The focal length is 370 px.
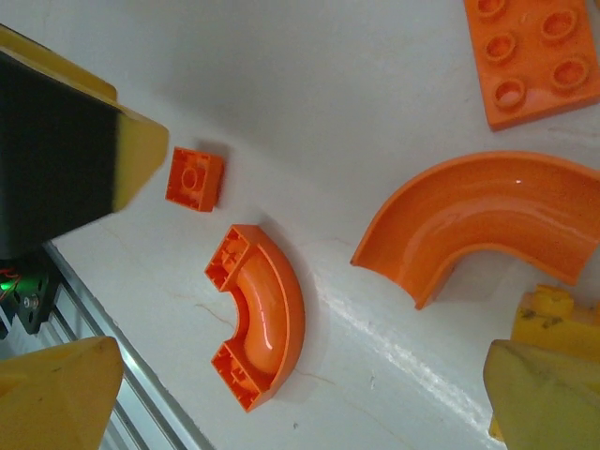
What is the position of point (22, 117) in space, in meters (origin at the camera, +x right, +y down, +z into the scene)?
(-0.074, -0.029, 0.098)

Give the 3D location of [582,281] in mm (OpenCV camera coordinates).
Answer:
(91, 18, 117)

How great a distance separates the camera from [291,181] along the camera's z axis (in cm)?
18.2

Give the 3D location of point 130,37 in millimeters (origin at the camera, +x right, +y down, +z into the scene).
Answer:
(-121, -136, 265)

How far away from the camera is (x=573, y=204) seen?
0.358 feet

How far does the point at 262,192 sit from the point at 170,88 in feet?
0.350

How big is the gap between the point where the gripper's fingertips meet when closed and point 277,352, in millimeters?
82

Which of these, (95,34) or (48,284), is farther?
(48,284)

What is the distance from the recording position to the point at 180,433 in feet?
0.741

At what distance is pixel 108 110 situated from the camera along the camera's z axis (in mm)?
112

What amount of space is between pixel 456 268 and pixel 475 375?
0.129ft

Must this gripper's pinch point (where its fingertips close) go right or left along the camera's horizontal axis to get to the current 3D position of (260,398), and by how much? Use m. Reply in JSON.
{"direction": "left", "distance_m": 0.019}

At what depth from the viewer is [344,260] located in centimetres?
16.5

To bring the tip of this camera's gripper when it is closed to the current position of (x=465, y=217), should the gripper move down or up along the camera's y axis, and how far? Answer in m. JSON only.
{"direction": "up", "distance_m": 0.036}

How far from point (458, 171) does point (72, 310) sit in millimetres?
319

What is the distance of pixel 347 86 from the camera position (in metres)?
0.166

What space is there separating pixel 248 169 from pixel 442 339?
0.124 m

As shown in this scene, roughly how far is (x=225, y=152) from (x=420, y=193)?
0.118 meters

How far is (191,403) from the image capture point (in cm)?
22.0

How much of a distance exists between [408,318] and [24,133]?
143mm

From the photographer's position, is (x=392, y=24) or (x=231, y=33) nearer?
(x=392, y=24)

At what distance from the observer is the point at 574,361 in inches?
3.08

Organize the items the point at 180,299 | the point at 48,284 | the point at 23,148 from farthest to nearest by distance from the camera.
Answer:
the point at 48,284
the point at 180,299
the point at 23,148

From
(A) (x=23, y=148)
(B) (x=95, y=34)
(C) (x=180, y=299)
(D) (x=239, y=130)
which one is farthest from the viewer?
(B) (x=95, y=34)

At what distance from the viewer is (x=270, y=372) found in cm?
17.3

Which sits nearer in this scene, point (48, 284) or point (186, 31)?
point (186, 31)

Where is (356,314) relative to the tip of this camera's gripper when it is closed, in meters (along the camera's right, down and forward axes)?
(0.024, 0.005, 0.067)
